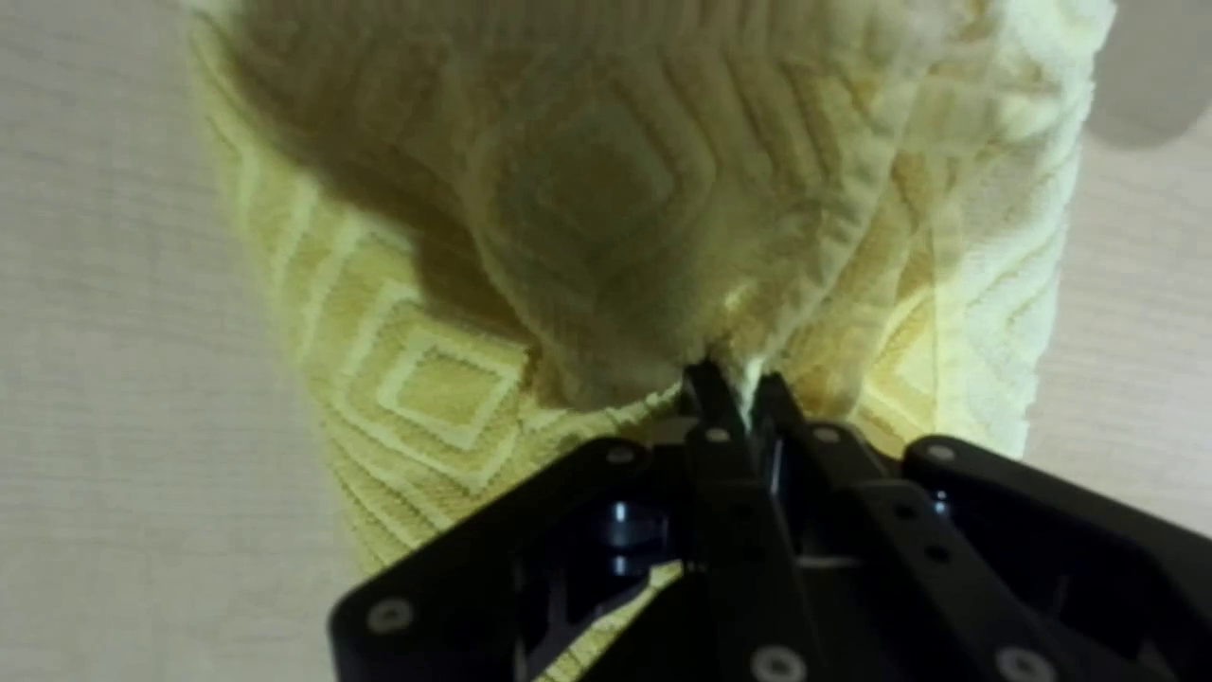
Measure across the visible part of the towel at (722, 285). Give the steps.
True span ~ 18.5 cm
Edges: (270, 285), (1058, 285)
Span in the image = 1058 - 270 = 788 px
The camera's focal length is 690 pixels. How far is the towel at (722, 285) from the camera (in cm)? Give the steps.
Distance = focal length * true span / span in the image = 690 * 18.5 / 788 = 16.2 cm
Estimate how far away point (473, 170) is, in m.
0.158
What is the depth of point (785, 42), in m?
0.151
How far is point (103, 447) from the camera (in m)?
0.191
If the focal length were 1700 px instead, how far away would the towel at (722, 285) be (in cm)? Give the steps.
Distance = focal length * true span / span in the image = 1700 * 18.5 / 788 = 39.9 cm
